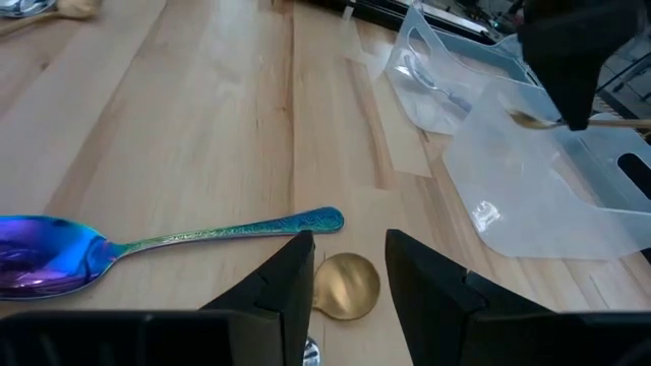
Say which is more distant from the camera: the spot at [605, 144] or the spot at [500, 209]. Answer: The spot at [605, 144] is deeper.
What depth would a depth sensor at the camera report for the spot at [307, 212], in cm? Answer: About 23.3 cm from the camera.
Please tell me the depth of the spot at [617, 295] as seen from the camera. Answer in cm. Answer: The depth is 29.8 cm.
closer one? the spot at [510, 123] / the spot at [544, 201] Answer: The spot at [544, 201] sits closer.
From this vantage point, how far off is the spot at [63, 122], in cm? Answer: Around 21.5 cm.
